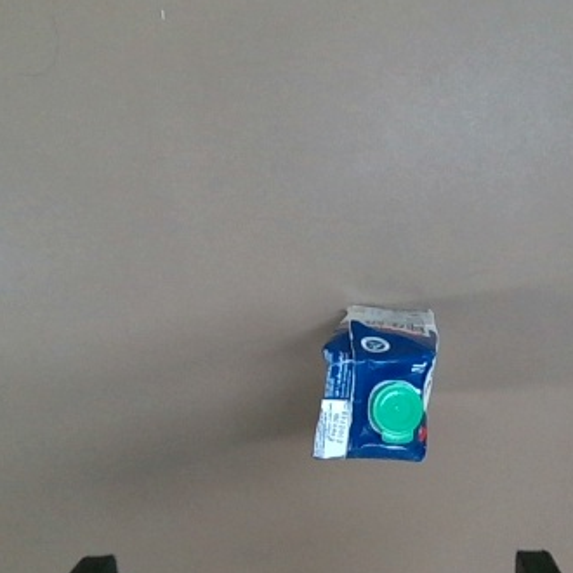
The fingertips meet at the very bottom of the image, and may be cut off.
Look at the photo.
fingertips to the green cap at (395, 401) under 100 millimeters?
no
